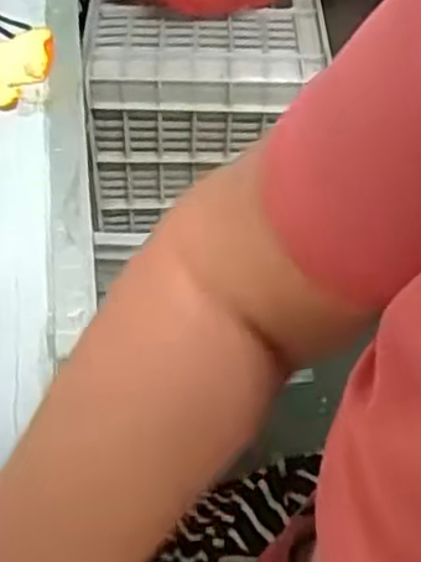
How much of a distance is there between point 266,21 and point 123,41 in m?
0.164

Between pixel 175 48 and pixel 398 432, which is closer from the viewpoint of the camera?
pixel 398 432

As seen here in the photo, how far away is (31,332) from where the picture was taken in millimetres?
473

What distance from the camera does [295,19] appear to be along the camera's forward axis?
0.905m

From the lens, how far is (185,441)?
0.344 meters

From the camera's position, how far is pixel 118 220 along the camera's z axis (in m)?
1.019

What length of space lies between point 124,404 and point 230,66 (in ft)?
1.935

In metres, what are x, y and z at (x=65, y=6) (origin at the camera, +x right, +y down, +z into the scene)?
(-0.121, -0.227, 0.661)

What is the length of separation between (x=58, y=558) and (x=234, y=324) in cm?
11.2

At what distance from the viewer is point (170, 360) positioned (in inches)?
13.32

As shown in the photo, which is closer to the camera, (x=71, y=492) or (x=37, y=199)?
(x=71, y=492)

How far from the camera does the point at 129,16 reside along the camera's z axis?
36.02 inches

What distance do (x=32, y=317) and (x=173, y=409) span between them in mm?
165

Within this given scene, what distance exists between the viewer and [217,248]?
31.8cm

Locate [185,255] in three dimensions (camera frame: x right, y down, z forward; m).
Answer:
(-0.010, -0.011, 0.327)

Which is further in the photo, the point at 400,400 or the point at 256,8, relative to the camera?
the point at 256,8

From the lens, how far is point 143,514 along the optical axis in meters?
0.345

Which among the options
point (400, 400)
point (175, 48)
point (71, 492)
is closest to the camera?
point (400, 400)

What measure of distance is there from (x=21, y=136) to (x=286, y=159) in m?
0.321

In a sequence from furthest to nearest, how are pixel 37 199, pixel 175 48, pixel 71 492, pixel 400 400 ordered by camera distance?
pixel 175 48 > pixel 37 199 > pixel 71 492 > pixel 400 400

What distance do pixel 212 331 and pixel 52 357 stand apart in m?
0.157

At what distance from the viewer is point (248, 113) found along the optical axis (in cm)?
88.4

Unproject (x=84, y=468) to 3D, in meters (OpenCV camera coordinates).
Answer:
(-0.050, 0.073, 0.338)
